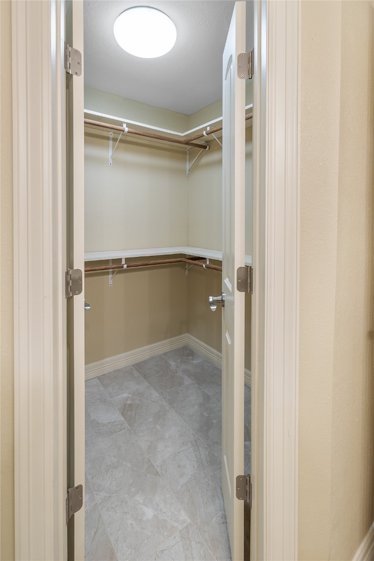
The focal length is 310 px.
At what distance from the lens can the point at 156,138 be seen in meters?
2.76

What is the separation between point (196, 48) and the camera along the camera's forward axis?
201 cm

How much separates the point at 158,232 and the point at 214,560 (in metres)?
2.56

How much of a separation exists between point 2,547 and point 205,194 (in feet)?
9.37

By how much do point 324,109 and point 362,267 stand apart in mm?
524

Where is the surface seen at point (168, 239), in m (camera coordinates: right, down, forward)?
(-0.20, -0.43, 3.27)

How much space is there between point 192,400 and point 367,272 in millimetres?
1759

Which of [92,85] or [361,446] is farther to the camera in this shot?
[92,85]

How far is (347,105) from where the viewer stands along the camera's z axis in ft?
3.06

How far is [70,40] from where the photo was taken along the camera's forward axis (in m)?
1.02

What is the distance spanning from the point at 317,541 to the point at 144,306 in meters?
2.39

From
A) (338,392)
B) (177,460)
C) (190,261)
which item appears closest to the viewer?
(338,392)

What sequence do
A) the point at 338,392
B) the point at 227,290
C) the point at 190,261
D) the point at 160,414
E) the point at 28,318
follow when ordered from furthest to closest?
the point at 190,261 > the point at 160,414 > the point at 227,290 > the point at 338,392 > the point at 28,318

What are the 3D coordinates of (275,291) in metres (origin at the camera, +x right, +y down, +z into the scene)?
(0.26, 0.03, 0.92)

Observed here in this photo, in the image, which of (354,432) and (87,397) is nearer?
(354,432)

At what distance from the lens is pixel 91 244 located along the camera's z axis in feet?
9.11

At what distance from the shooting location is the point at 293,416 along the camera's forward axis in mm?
946

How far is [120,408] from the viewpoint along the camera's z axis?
233cm

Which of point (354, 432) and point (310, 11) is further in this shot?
point (354, 432)

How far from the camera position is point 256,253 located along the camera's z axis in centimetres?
101

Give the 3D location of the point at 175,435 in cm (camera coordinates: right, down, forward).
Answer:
(-8, 102, 203)

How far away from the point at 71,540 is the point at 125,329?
1993mm

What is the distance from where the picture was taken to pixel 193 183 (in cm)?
326
